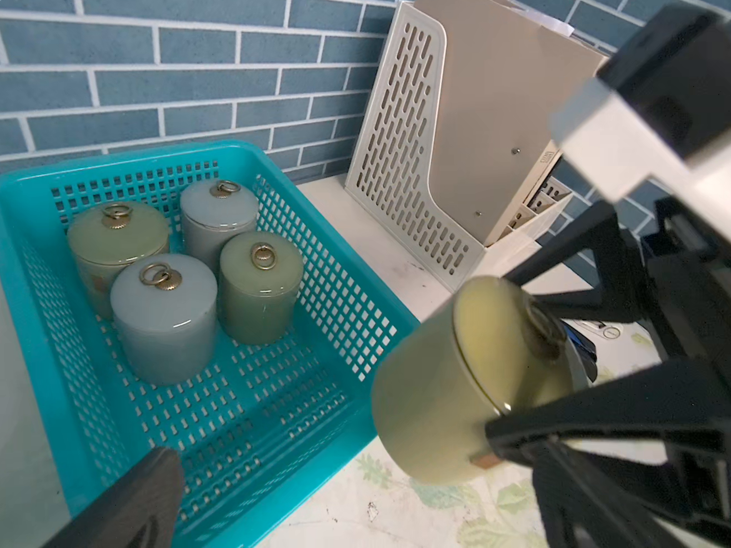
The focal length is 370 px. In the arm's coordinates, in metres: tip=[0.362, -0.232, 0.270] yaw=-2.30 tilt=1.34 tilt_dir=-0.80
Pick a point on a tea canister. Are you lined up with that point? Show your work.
Tea canister: at (429, 401)
Going straight down, the gripper lands: below the picture
Gap right in the picture ≈ 0.049 m
Gap up in the picture ≈ 0.044 m
Picture right, in the arm's axes = (cos(yaw), sin(yaw)) = (cos(-2.30), sin(-2.30)) = (-0.666, -0.746)
Picture up, in the arm's axes = (-sin(yaw), cos(yaw)) = (0.746, -0.666)
Move = gap right × picture right + gap up × picture up = 0.049 × (-0.666, -0.746) + 0.044 × (0.746, -0.666) = (0.000, -0.066) m
Target = tip + move = (0.362, -0.232) + (0.000, -0.066) = (0.362, -0.298) m
Distance to move = √(0.000² + (-0.066)²) = 0.066 m
Lined up (within 0.02 m)? 0.066 ≥ 0.02, so no
